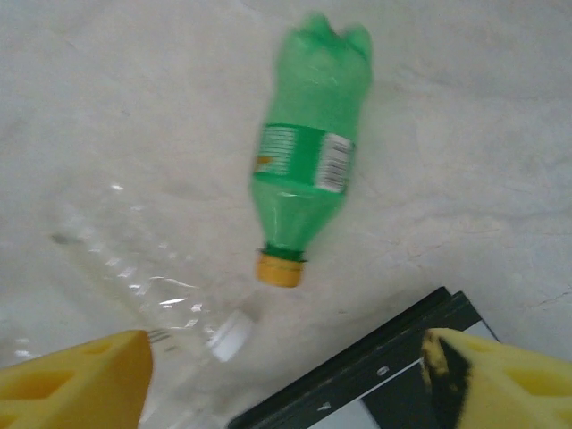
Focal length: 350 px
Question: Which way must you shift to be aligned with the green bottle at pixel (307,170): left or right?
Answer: right

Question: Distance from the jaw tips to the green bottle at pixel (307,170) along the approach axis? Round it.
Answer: 11 cm

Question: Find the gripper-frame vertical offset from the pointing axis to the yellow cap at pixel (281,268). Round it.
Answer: down by 4 cm

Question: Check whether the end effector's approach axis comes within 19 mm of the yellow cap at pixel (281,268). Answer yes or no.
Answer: no

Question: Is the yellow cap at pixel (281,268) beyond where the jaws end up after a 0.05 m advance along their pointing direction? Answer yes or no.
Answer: yes

